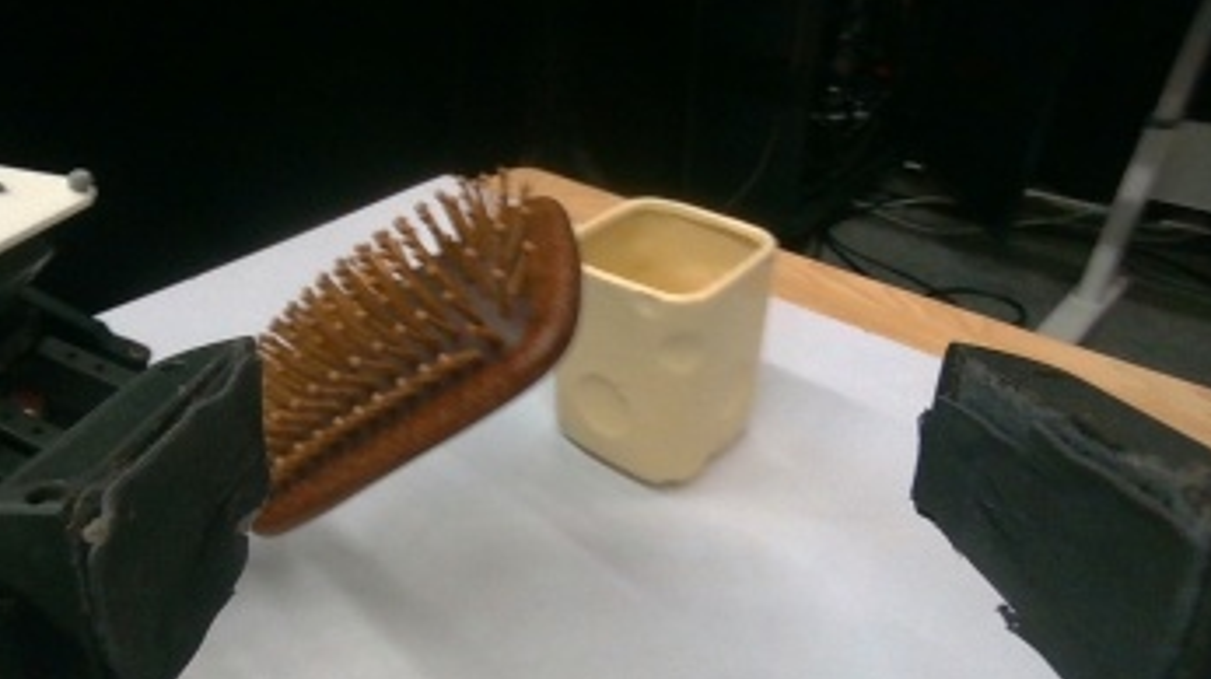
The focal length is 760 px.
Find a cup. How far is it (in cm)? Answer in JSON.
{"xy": [656, 372], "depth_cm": 32.0}
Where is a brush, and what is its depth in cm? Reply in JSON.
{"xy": [449, 323], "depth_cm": 19.3}
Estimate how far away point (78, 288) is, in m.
1.151
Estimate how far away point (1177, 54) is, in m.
1.294
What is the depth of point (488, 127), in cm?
156.3
